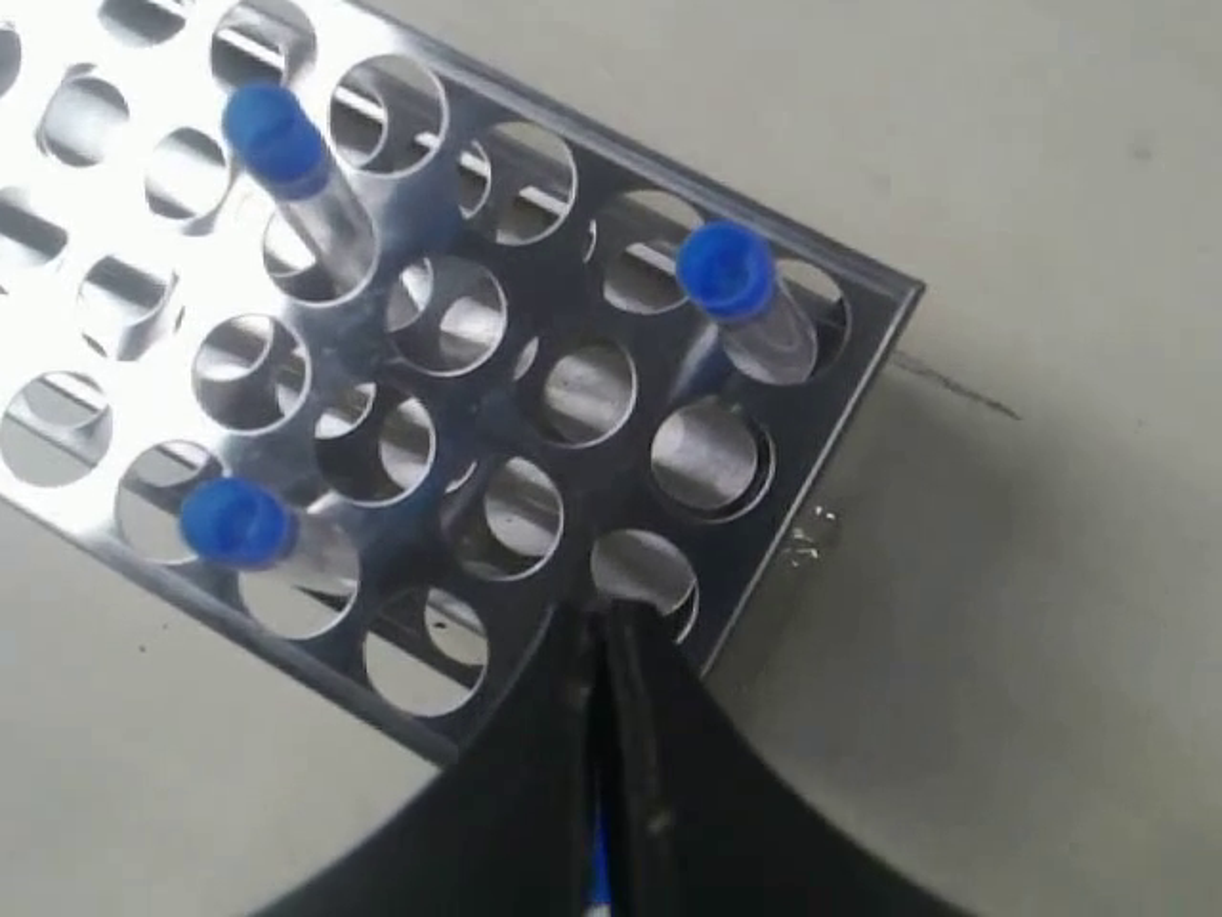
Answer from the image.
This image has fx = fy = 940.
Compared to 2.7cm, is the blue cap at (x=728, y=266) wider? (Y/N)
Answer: N
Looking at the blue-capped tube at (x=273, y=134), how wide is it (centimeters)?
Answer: roughly 1.1cm
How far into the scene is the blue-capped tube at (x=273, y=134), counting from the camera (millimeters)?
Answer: roughly 135mm
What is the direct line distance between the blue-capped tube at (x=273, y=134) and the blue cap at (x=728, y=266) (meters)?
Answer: roughly 0.068m
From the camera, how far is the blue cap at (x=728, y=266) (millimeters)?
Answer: roughly 125mm
